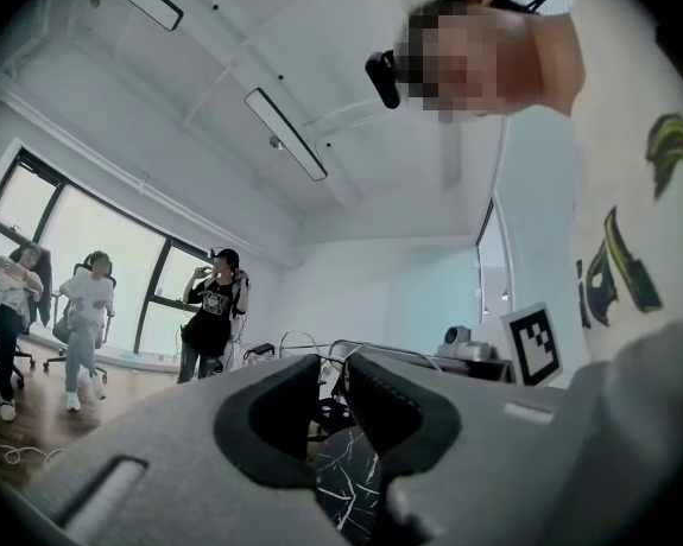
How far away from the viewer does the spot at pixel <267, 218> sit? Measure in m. 3.11 m
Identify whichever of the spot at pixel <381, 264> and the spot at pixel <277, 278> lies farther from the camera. the spot at pixel <277, 278>
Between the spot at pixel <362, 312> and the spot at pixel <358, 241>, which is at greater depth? the spot at pixel <358, 241>
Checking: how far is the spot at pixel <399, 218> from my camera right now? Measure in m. 2.78 m
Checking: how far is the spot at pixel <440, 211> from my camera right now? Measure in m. 2.53 m
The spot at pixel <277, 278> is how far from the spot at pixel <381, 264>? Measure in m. 2.02 m
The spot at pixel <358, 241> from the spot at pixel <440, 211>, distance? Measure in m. 1.40 m
